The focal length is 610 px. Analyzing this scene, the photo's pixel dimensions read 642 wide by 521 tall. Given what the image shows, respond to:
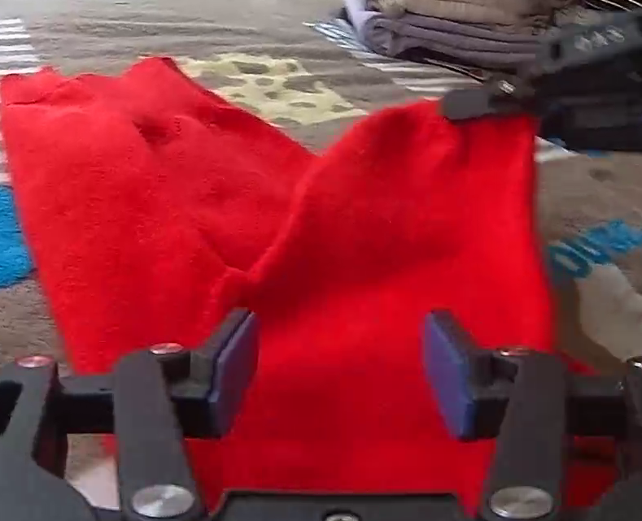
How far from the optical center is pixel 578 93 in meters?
0.247

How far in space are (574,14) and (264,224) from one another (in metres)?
0.555

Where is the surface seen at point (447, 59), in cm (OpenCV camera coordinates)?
(14.2, -22.3, 64.2)

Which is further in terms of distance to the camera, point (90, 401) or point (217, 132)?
point (217, 132)

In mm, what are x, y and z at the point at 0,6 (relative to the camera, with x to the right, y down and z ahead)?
(-309, -231, 482)

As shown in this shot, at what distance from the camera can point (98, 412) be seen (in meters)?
0.093

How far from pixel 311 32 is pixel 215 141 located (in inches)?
13.74

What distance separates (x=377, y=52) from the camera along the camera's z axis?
0.604 m

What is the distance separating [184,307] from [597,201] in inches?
13.00

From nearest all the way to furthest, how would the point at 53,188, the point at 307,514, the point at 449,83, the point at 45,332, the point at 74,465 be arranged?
the point at 307,514, the point at 74,465, the point at 45,332, the point at 53,188, the point at 449,83

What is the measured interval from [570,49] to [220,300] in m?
0.176

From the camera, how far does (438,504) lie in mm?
64

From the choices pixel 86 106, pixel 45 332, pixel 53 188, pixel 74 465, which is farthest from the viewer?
pixel 86 106

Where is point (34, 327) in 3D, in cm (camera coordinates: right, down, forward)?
(-10.7, 2.8, 21.0)

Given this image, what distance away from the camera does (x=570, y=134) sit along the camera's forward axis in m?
0.296

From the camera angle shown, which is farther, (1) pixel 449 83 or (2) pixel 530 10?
(2) pixel 530 10

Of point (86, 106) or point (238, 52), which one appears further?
point (238, 52)

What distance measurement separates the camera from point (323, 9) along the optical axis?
702mm

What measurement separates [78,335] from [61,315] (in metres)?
0.014

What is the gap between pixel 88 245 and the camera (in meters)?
0.226

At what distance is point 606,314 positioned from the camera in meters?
0.309

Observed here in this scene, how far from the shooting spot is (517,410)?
8.1cm

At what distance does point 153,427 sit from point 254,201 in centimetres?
19.9
